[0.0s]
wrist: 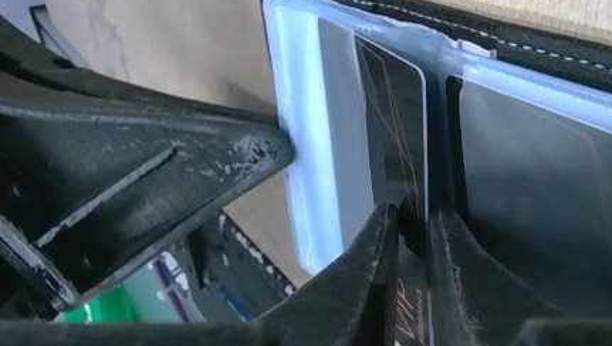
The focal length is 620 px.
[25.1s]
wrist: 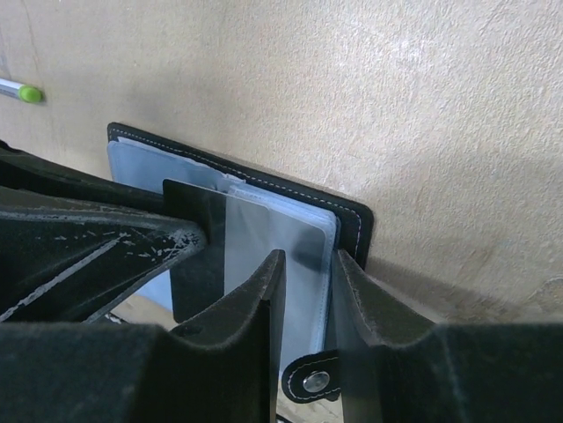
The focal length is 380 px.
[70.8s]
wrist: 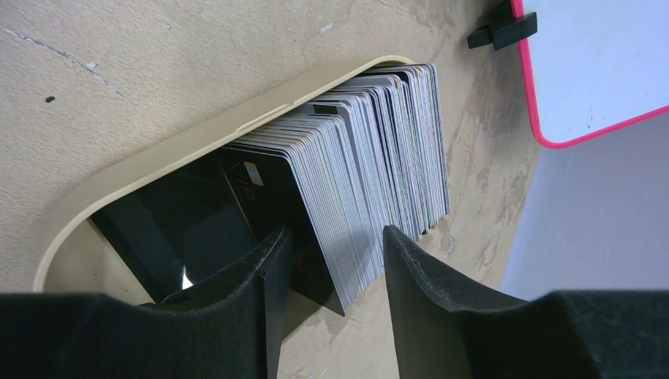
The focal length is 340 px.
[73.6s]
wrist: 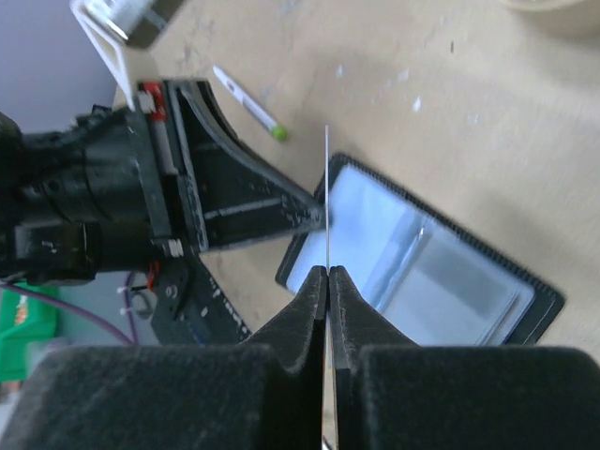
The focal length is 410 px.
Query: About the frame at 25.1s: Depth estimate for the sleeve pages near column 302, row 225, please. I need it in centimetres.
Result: 15.1 centimeters
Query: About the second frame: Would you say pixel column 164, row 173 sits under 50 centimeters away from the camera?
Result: Yes
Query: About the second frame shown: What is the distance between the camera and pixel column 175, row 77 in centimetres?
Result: 17.8 centimeters
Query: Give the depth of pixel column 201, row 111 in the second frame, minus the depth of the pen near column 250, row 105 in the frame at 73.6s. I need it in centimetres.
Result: -17.0 centimeters
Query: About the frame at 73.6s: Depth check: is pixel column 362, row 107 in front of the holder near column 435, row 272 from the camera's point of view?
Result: No
